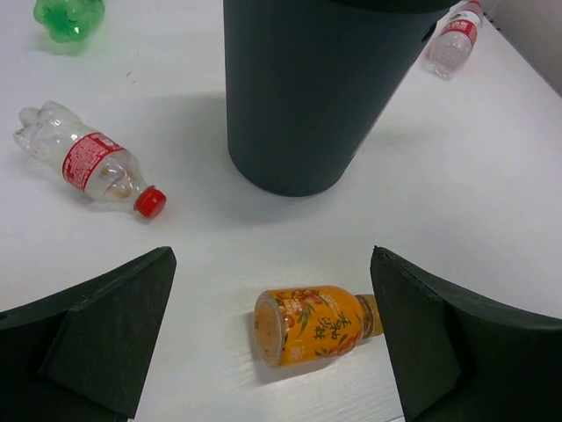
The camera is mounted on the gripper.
Q: What's the distance to the orange bottle at [314, 323] from the camera position? Report lengths in mm.
A: About 275 millimetres.
Q: Depth estimate for the spot at [108, 31], please. Report lengths in mm.
A: About 502 millimetres.
Q: How far is the spot at [67, 193] from where the picture was taken? Report lengths in mm.
A: About 359 millimetres.
Q: How far away from the viewer does the spot at [512, 140] sit? Report lengths in mm.
A: About 530 millimetres.
